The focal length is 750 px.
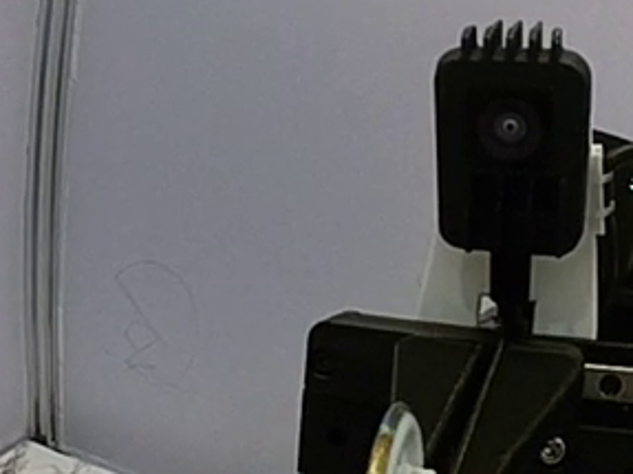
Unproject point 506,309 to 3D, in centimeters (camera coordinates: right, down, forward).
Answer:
(5.1, 2.0, 19.5)

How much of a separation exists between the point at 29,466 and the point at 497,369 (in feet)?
2.549

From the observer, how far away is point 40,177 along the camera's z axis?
0.834 meters

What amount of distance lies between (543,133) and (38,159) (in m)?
0.766

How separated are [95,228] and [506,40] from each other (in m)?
0.749

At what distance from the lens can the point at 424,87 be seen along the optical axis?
2.278 ft

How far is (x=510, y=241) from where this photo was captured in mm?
181

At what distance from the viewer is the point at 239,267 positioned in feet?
2.603

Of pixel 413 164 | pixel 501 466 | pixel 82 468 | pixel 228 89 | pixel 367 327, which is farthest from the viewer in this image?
pixel 82 468

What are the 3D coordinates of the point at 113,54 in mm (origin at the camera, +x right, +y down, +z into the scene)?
(-230, -202, 800)

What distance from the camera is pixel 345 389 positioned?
19.5cm

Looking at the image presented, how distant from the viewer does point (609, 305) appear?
0.811 feet

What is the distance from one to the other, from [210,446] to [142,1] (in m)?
0.512

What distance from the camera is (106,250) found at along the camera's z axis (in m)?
0.847

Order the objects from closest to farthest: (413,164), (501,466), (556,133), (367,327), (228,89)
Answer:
(501,466), (556,133), (367,327), (413,164), (228,89)

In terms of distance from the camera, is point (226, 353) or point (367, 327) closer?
point (367, 327)

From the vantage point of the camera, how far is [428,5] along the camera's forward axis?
2.225 ft

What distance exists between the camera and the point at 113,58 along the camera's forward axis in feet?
2.625

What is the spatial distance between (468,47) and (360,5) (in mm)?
566

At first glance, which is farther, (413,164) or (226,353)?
(226,353)

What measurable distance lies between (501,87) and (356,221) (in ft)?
1.894

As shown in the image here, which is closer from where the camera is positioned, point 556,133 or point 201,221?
point 556,133

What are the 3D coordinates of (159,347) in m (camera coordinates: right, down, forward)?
(-0.181, 0.129, 0.845)
